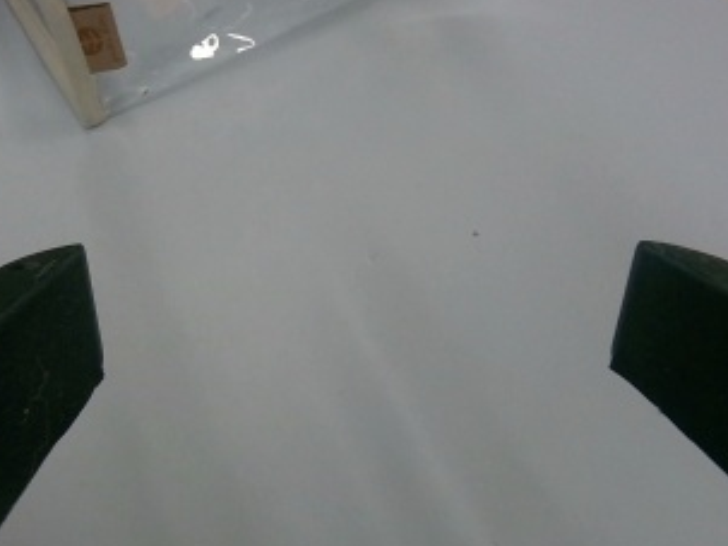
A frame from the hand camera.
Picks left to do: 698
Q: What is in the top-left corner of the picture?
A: It is a clear, shiny plastic-like item with a beige edge and a small brown patch.
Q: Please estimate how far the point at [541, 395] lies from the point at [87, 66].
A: About 24 cm.
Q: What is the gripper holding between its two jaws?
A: Nothing, it's empty
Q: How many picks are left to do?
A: 698 picks
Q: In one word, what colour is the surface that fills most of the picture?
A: Grey
